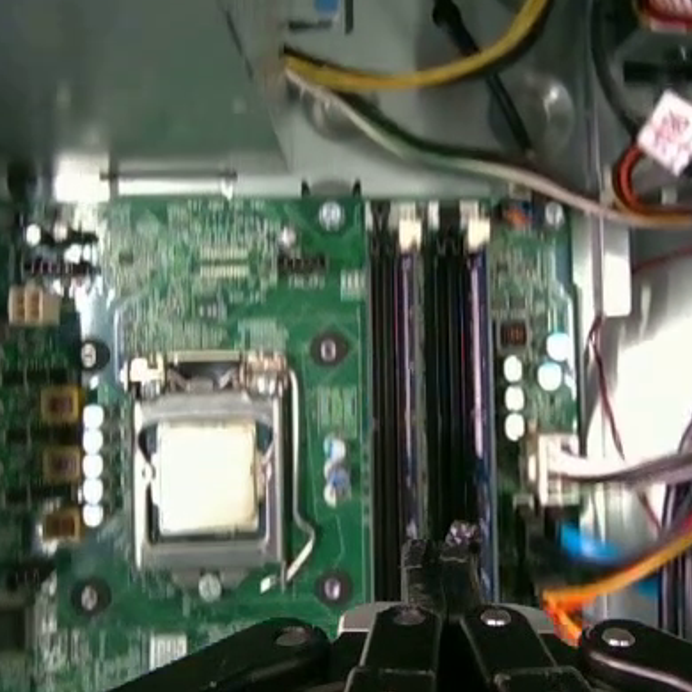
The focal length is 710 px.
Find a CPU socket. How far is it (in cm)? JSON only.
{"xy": [210, 453], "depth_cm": 21.5}
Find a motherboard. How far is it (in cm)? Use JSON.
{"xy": [142, 426], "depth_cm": 21.5}
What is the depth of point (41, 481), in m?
0.217
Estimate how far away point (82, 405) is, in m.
0.217
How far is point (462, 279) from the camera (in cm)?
21.9
